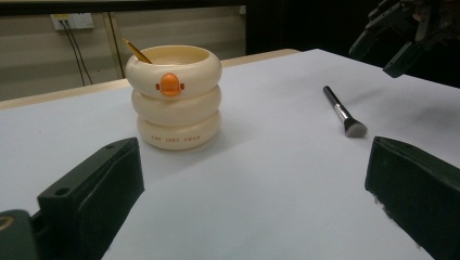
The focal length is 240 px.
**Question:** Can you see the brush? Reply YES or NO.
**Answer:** YES.

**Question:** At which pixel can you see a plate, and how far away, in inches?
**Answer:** Not in the image.

